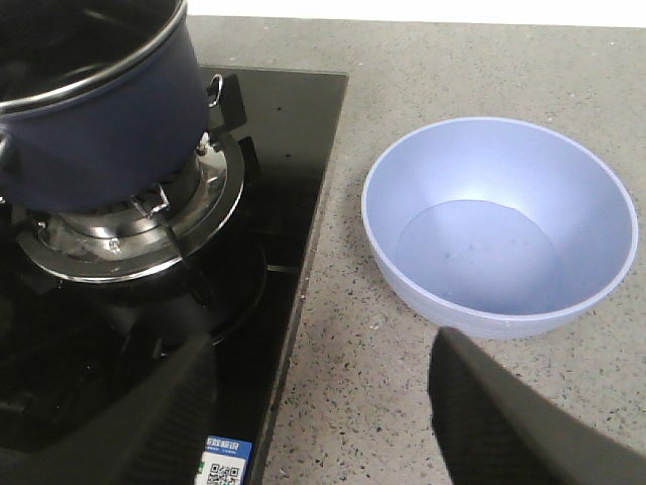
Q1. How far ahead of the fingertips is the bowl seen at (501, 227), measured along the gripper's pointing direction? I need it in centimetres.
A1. 23.1 cm

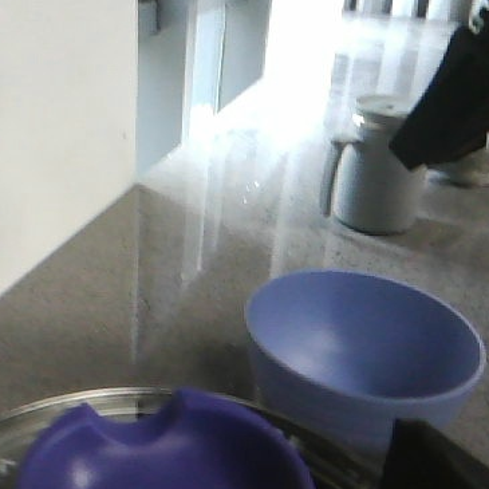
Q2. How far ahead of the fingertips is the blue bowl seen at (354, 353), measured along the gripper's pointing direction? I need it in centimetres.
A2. 32.9 cm

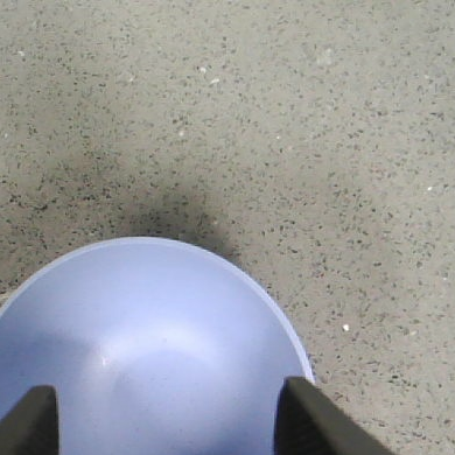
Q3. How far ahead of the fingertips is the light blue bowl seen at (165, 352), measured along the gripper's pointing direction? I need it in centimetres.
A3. 16.6 cm

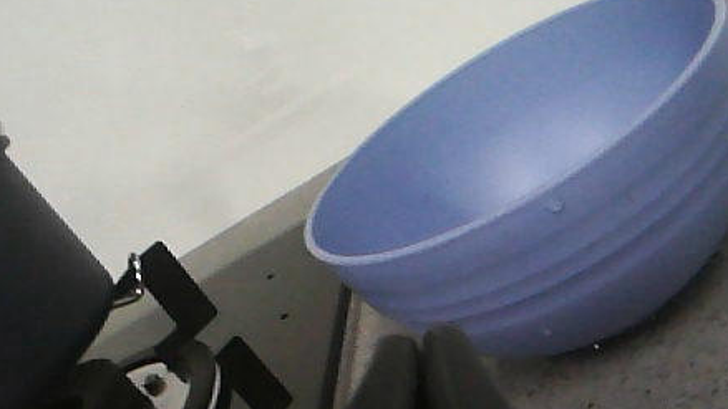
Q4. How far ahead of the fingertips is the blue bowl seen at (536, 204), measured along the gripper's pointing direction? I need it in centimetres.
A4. 7.7 cm

